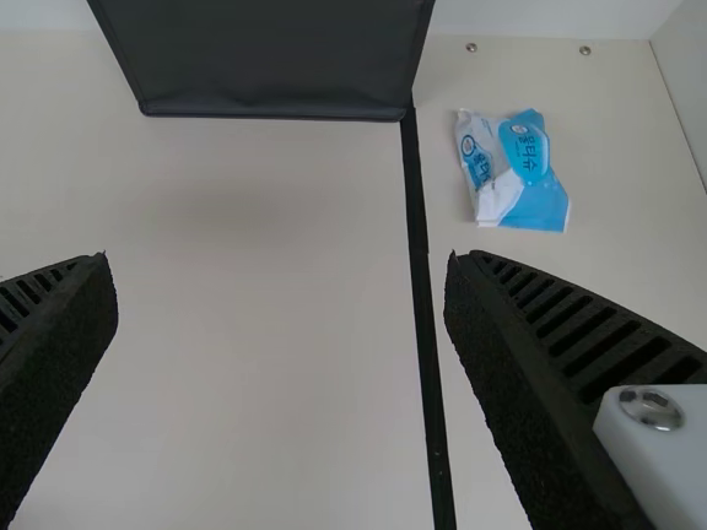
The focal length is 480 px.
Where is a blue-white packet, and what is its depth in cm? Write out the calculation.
Pixel: (517, 192)
Opposite edges: (468, 181), (549, 161)
Size in pixels = sqrt((549 - 468)^2 + (181 - 161)^2) = 83 px
Real size: about 7.7 cm
Depth = focal length * real size / size in pixels = 480 * 7.7 / 83 = 44.5 cm
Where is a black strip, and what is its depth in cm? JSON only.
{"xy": [414, 180], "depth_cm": 50.7}
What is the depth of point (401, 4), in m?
0.41
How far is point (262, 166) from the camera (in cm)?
51.3
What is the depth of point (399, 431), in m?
0.40
